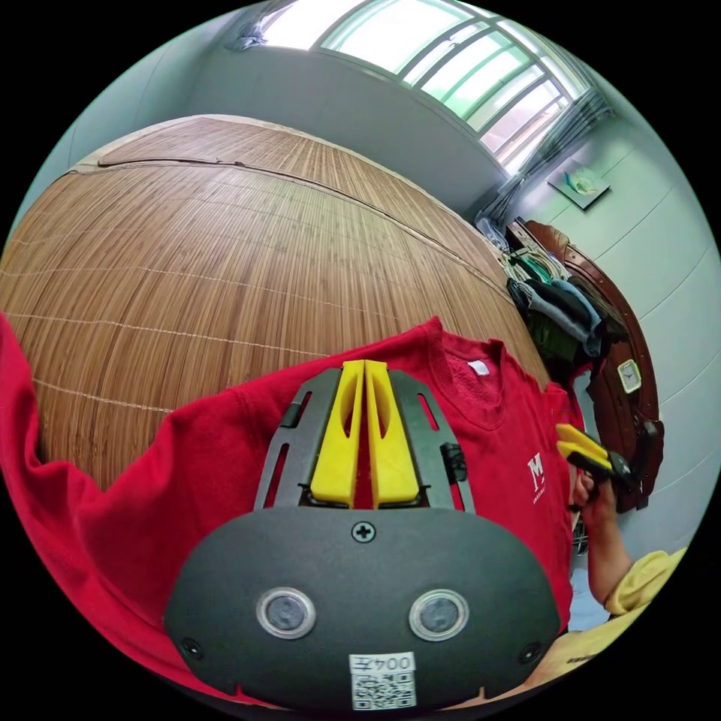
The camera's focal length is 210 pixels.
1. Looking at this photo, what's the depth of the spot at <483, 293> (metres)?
around 0.492 m
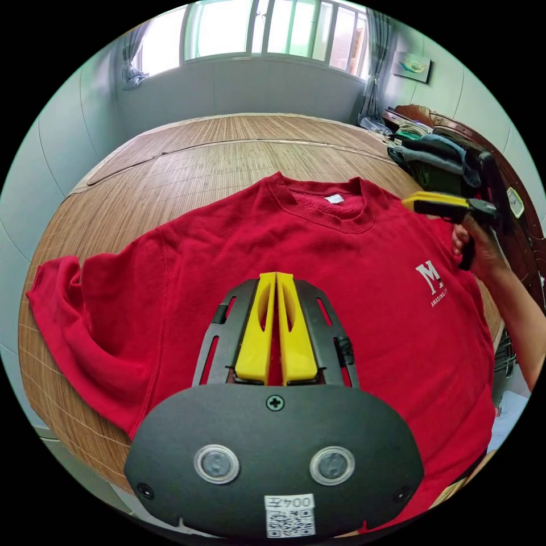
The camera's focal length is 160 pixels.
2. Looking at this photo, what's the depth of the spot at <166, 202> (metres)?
around 0.238 m
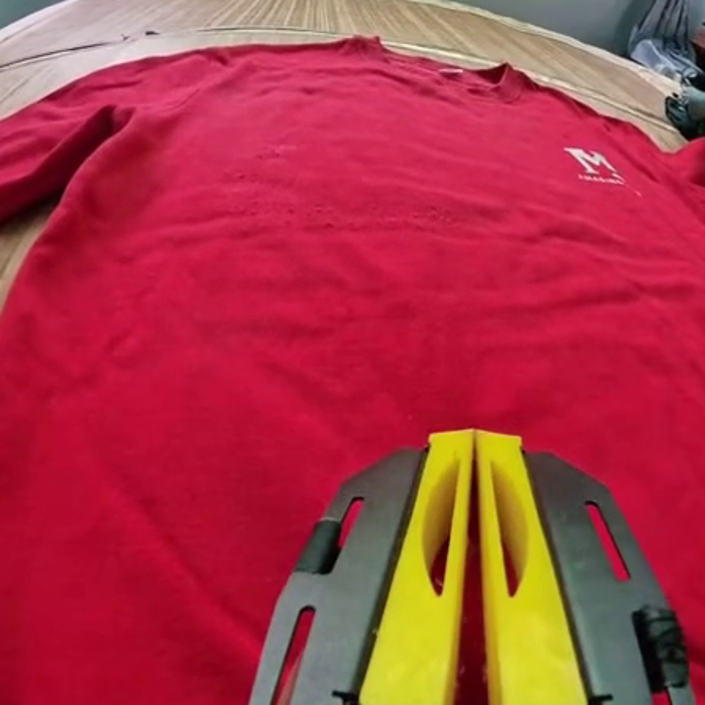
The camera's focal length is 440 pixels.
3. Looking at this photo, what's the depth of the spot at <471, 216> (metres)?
around 0.281 m
